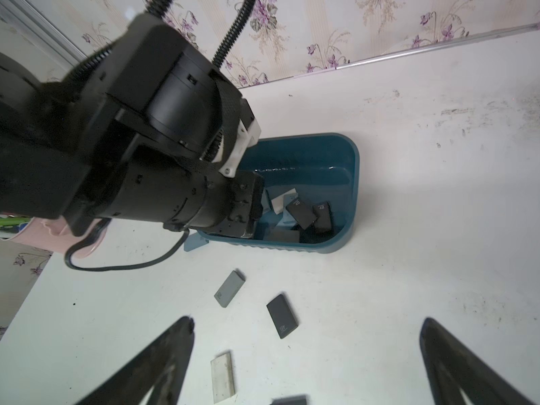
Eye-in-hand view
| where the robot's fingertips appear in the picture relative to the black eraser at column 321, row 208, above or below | below |
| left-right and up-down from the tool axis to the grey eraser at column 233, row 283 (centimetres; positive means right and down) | [-10.5, 16.8] |
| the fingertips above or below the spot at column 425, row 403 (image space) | above |
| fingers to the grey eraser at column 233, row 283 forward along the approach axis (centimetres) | 19.2 |
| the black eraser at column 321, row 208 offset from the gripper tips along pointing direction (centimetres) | 24.2 |
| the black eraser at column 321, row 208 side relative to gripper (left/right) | right |
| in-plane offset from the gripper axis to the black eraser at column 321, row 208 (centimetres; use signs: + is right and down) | [2.7, 7.6] |
